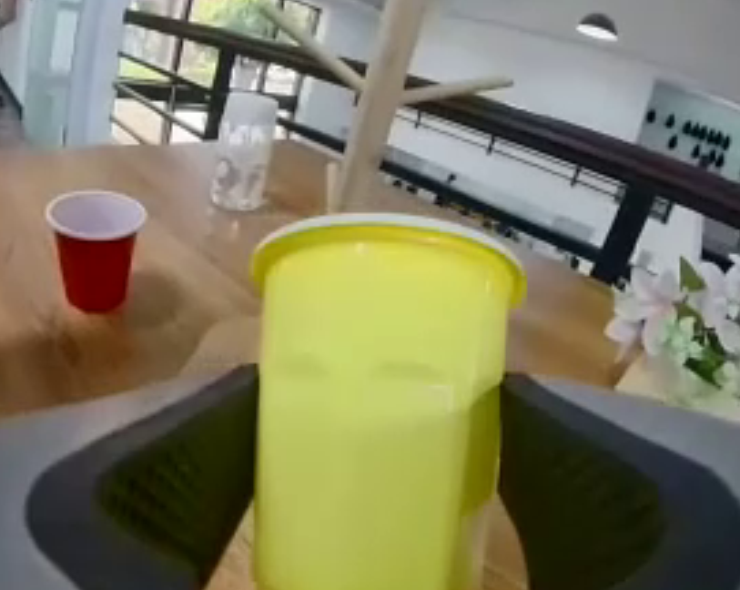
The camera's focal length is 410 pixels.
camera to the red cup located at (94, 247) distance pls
roughly 0.26 m

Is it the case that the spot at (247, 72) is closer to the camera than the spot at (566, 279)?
no

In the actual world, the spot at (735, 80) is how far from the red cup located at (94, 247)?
roughly 7.05 m

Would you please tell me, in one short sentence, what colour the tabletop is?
The tabletop is brown.

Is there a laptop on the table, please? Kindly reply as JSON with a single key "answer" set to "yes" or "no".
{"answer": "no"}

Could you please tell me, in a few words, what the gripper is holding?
A yellow cup

